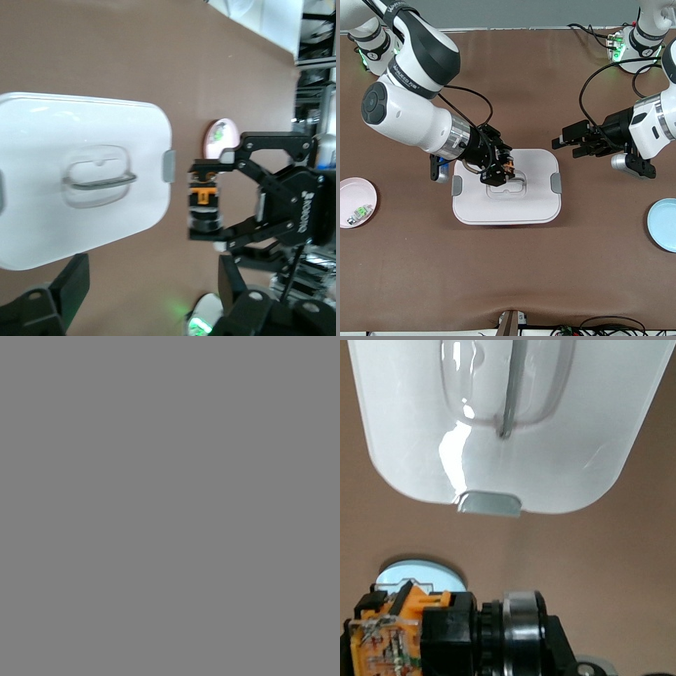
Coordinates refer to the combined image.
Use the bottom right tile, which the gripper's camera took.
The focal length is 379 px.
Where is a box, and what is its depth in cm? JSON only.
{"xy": [409, 354], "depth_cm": 28.2}
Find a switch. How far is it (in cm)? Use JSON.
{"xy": [444, 649], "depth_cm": 12.0}
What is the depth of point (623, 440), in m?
0.33
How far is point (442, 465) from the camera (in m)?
0.35
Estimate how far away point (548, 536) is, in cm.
65.2
